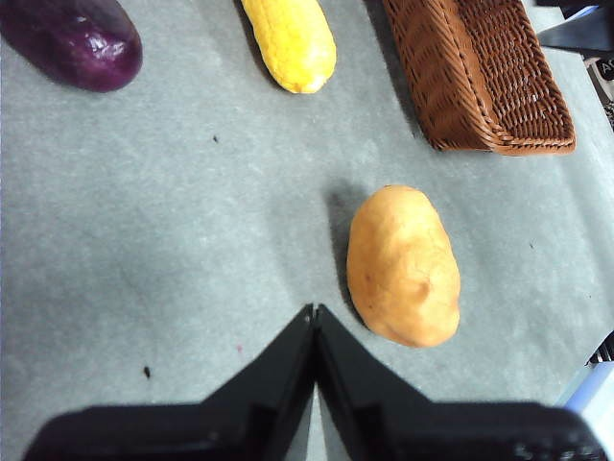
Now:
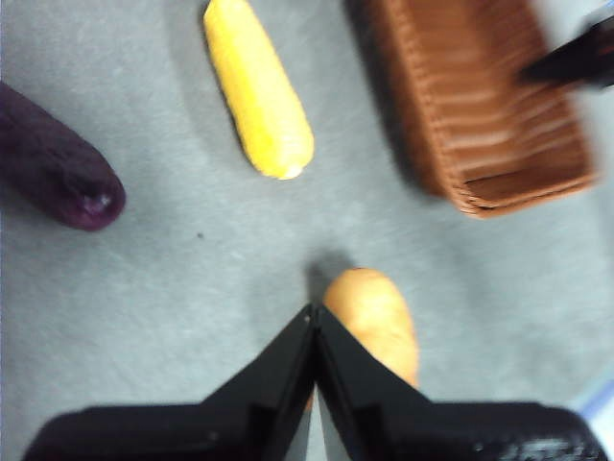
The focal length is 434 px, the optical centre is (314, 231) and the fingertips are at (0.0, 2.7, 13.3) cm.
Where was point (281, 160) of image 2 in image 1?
[307, 62]
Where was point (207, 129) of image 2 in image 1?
[221, 31]
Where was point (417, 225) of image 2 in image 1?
[427, 175]
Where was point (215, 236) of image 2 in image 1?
[232, 144]
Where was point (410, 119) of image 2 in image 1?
[425, 56]
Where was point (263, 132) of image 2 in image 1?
[289, 27]
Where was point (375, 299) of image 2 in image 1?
[418, 207]
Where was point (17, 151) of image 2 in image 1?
out of view
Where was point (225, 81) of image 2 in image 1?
out of view
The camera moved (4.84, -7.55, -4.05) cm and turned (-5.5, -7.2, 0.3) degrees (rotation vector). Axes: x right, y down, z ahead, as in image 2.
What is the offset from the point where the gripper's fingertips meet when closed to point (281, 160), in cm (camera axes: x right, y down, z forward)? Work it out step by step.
Match in image 1: (307, 62)
Lens distortion: small
Corrected for the turn = (307, 62) rotated by (5.5, 7.2, -0.3) degrees = (362, 11)
Shift in y = 11 − 160 = -149 px
Pixels from centre = 11 − 231 = -220 px
Depth = (focal length × move down − pixels from centre × move ahead) ÷ shift = (434 × (-7.55) − (-220) × (-4.05)) ÷ (-149) = (-3276.7 − 891) ÷ (-149) = -4167.7 ÷ (-149) = 28.0 cm
Right of the camera = (x − centre x) × depth ÷ focal length = (281 − 314) × 28.0 ÷ 434 = -2.1 cm
Down from the camera = (y − centre y) × depth ÷ focal length = (160 − 231) × 28.0 ÷ 434 = -4.6 cm
From the fingertips = (right, down, depth) − fingertips = (-2.1, -4.6, 28.0) − (0.0, 2.7, 13.3) = (-2.1, -7.3, 14.7) cm
Between the fingers? no
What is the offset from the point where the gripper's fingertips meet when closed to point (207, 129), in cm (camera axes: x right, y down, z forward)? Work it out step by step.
Match in image 1: (221, 31)
Lens distortion: small
Corrected for the turn = (221, 31) rotated by (5.5, 7.2, -0.3) degrees = (272, -17)
Shift in y = -17 − 129 = -146 px
Pixels from centre = -17 − 231 = -248 px
Depth = (focal length × move down − pixels from centre × move ahead) ÷ shift = (434 × (-7.55) − (-248) × (-4.05)) ÷ (-146) = (-3276.7 − 1004.4) ÷ (-146) = -4281.1 ÷ (-146) = 29.3 cm
Right of the camera ≈ -7.1 cm
Down from the camera ≈ -6.8 cm
From the fingertips = (right, down, depth) − fingertips = (-7.1, -6.8, 29.3) − (0.0, 2.7, 13.3) = (-7.1, -9.5, 16.0) cm
Between the fingers? no
